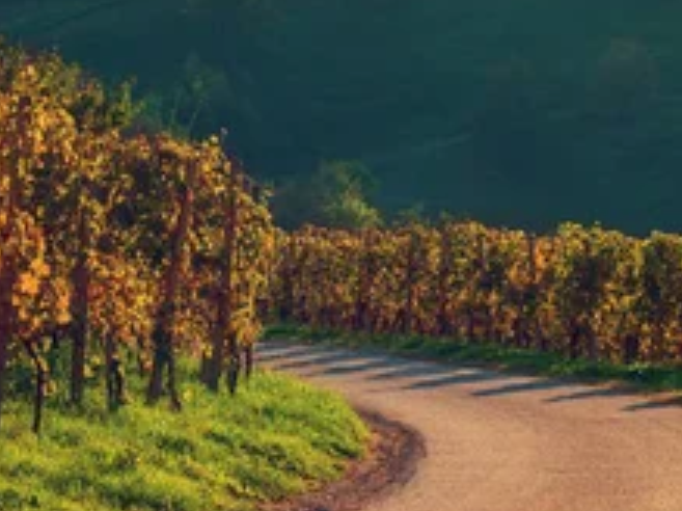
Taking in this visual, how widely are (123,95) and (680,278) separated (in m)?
20.2

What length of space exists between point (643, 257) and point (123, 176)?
2518 centimetres

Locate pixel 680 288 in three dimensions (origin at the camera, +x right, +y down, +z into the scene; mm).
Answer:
(9238, 879, 46316)

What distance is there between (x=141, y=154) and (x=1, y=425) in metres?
7.60

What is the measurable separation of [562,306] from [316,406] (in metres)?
22.4

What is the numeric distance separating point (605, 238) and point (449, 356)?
6.01 meters

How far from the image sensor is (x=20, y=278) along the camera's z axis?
61.9 feet

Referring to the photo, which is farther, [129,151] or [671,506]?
[129,151]

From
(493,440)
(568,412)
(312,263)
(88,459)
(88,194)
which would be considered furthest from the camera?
(312,263)

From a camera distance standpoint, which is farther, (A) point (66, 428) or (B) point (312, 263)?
(B) point (312, 263)

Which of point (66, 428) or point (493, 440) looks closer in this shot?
point (66, 428)

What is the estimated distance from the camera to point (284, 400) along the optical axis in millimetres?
29102

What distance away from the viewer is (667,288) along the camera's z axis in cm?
4688

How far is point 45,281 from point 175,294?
451 centimetres

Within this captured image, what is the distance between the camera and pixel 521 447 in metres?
27.8

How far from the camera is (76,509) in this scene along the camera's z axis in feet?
54.2

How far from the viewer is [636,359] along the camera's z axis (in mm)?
49782

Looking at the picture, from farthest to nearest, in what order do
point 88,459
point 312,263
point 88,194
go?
1. point 312,263
2. point 88,194
3. point 88,459

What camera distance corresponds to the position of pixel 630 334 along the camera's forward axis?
161 ft

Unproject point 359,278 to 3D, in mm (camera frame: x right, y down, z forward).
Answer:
(696, 862, 63538)

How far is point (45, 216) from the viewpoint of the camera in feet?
73.8

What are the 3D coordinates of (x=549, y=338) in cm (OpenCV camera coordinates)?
(676, 266, 5519)

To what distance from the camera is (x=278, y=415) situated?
2709cm
